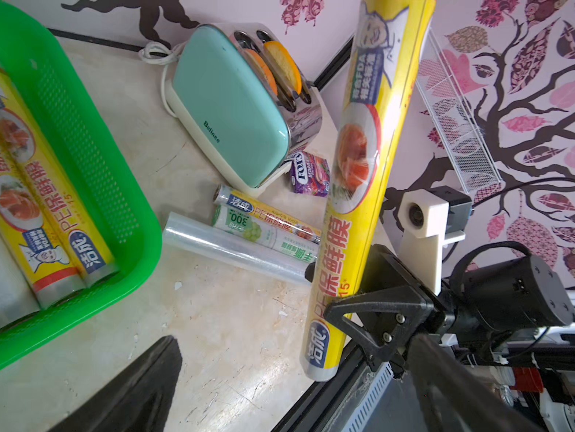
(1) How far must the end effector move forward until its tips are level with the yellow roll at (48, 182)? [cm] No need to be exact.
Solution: 22 cm.
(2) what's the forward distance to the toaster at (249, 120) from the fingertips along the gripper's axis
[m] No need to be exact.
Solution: Close to 0.37 m.
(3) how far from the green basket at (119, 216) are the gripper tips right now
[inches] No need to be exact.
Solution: Around 13 in, I'd say.
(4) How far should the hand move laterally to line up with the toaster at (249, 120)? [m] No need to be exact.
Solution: Best guess: 0.07 m left.
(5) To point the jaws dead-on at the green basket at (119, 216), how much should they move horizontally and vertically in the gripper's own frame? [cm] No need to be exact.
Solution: Move the gripper 23 cm left and 6 cm down.
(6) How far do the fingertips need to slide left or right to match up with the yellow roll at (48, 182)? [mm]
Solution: Estimate: 299 mm left.
